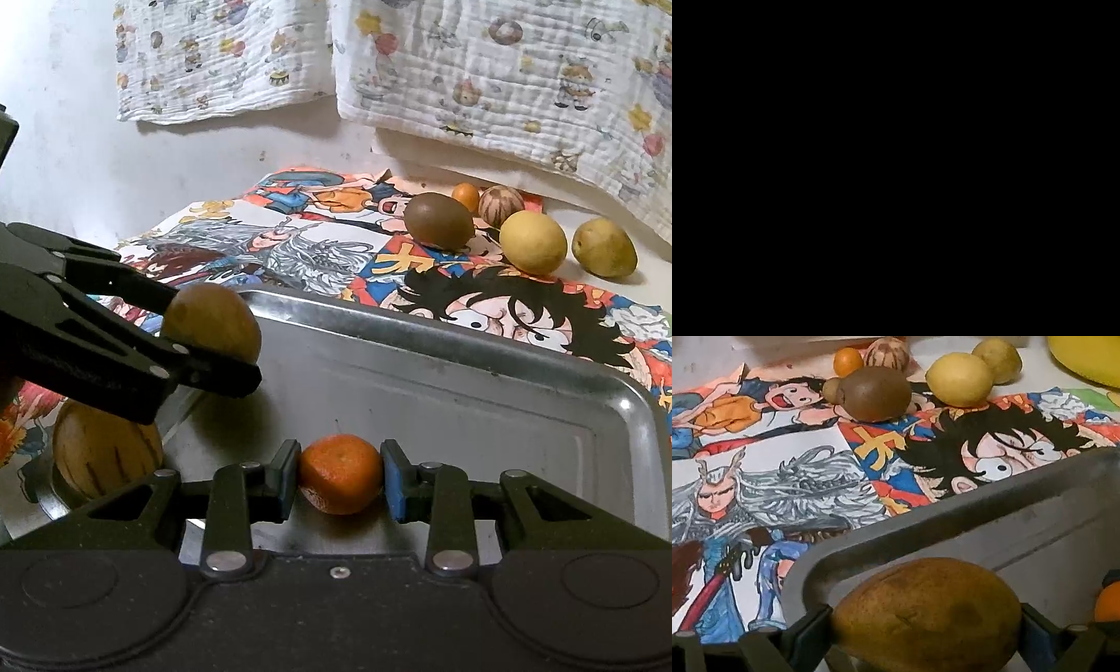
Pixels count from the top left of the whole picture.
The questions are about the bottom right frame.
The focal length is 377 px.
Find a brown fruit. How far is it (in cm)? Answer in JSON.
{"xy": [926, 619], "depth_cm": 12.3}
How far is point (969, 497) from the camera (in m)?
0.238
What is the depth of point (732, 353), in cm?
35.8
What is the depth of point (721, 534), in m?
0.211
